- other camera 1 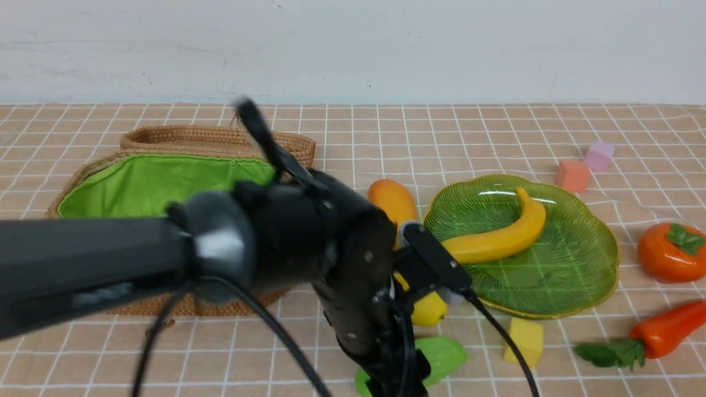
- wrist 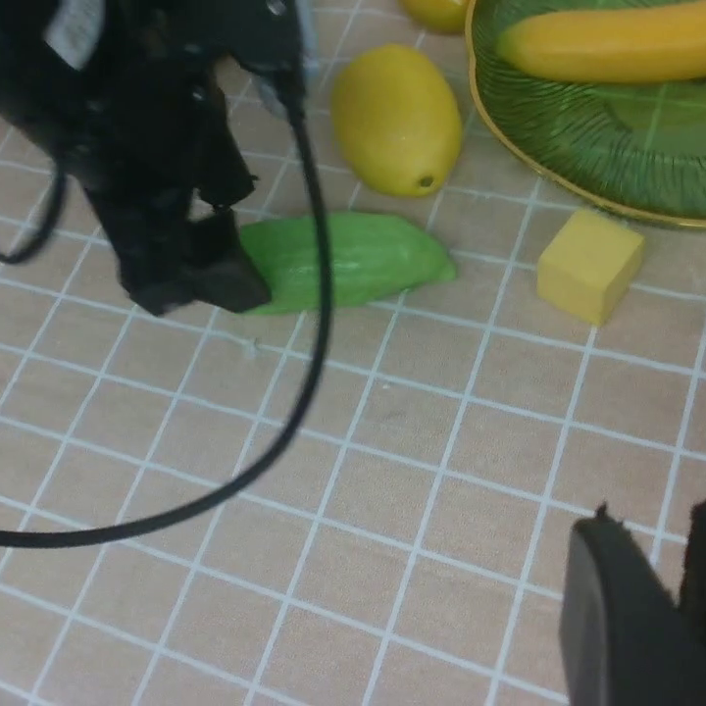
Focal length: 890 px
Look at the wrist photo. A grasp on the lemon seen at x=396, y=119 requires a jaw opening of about 65 mm.
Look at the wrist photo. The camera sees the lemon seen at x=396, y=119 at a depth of 450 mm.
